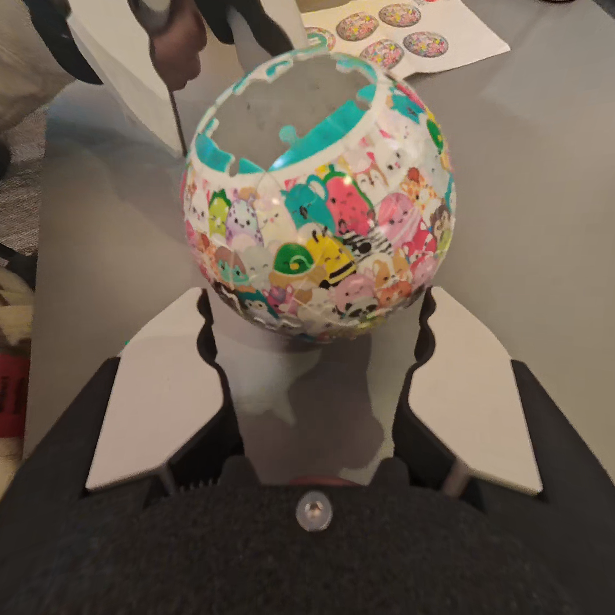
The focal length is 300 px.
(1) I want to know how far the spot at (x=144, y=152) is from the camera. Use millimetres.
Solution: roughly 281 millimetres
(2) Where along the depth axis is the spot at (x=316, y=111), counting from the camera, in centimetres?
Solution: roughly 9.2 centimetres
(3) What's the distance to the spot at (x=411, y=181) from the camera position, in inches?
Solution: roughly 3.7 inches
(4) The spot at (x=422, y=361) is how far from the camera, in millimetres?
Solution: roughly 99 millimetres
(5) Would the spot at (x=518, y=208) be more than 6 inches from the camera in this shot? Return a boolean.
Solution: true
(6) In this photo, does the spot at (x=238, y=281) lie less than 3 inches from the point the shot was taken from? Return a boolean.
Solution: false
